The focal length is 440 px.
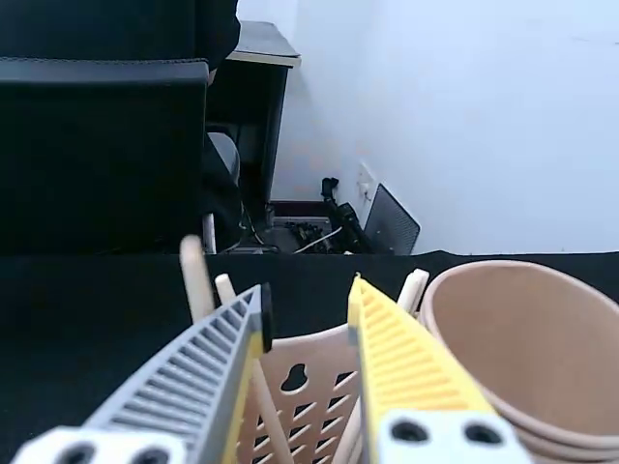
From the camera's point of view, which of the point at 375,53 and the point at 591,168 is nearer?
the point at 591,168

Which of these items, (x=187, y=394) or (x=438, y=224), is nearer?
(x=187, y=394)

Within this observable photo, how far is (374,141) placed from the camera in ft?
4.592

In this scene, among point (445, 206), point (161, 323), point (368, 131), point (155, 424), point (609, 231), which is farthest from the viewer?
point (368, 131)

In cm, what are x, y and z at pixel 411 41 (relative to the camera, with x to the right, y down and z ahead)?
(27.4, -50.1, 115.9)

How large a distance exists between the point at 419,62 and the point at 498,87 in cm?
30.6

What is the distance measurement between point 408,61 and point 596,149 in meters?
0.613

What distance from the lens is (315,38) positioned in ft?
4.717

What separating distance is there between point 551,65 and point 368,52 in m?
0.729

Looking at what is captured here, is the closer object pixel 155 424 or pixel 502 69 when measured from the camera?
pixel 155 424

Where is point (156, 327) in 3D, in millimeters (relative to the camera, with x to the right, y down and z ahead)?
(-152, 97, 440)

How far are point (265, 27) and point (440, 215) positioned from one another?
0.853 m

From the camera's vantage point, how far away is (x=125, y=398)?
85 millimetres

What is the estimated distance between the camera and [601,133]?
69.1 cm

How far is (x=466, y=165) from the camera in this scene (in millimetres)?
998

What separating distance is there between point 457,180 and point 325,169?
0.680m

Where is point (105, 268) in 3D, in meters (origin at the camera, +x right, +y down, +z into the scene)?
(-0.248, 0.046, 0.539)

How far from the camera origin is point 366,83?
1.423 metres

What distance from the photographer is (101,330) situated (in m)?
0.435

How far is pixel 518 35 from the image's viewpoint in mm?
826

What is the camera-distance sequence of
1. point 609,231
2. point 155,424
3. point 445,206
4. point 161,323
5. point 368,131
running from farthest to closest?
point 368,131
point 445,206
point 609,231
point 161,323
point 155,424

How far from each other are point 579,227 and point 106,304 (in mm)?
730

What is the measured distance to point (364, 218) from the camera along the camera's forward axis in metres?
1.523
